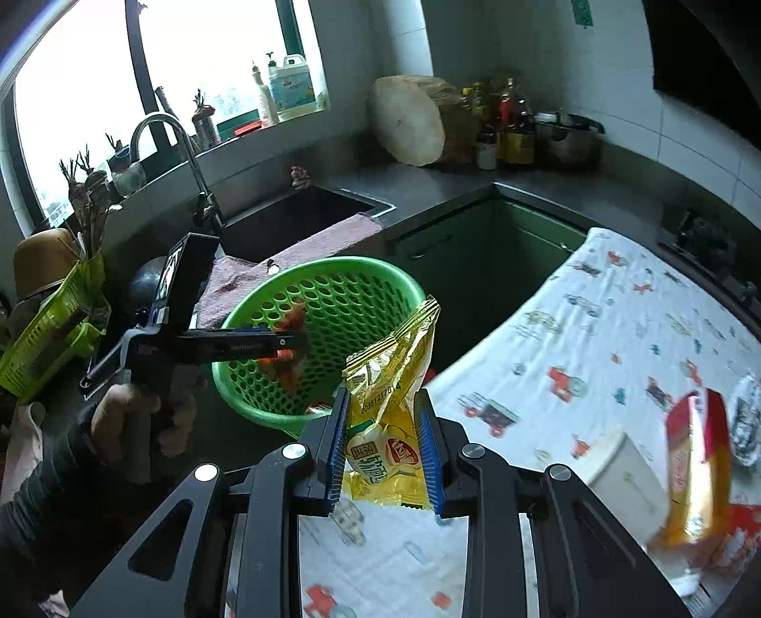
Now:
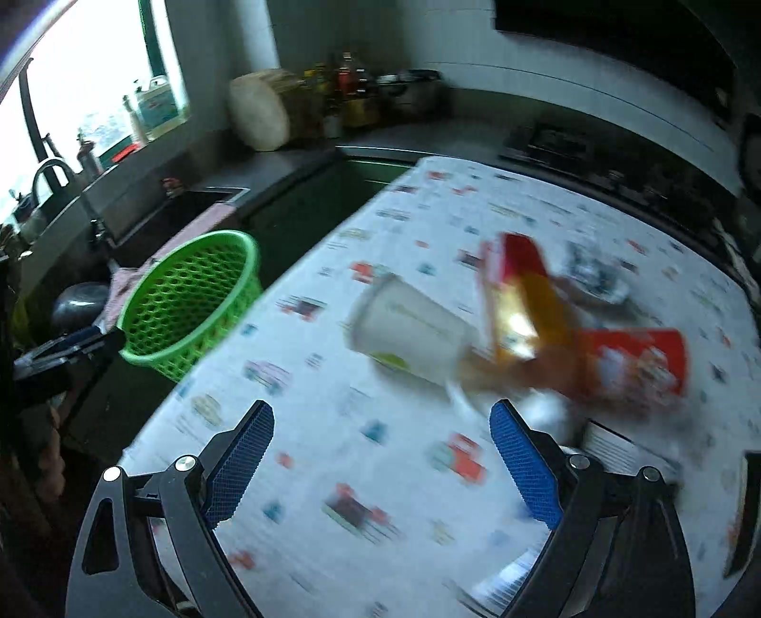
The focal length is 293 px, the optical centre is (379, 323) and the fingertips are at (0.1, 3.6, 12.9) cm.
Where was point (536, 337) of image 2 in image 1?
[711, 526]
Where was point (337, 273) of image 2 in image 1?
[531, 375]
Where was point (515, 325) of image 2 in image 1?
[701, 509]
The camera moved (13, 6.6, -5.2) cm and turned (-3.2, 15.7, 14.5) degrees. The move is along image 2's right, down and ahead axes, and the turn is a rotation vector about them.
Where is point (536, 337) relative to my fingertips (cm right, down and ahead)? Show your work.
Same point in image 1: (711, 526)
Lens distortion: too large to triangulate
Estimated depth ≈ 17.4 cm
Right of the camera ≈ 10.4 cm
Down from the camera ≈ 0.9 cm
Offset = (right, down, depth) − fingertips = (10.4, 0.9, 17.4) − (0.1, 3.6, 12.9) = (10.3, -2.7, 4.5) cm
Between the fingers? no
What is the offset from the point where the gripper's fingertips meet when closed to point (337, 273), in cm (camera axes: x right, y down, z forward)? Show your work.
Same point in image 1: (531, 375)
Lens distortion: too large to triangulate
Estimated depth ≈ 34.2 cm
Right of the camera ≈ -5.0 cm
Down from the camera ≈ -6.0 cm
Offset = (right, down, depth) − fingertips = (-5.0, -6.0, 34.2) − (0.1, 3.6, 12.9) = (-5.1, -9.6, 21.3) cm
Between the fingers? no
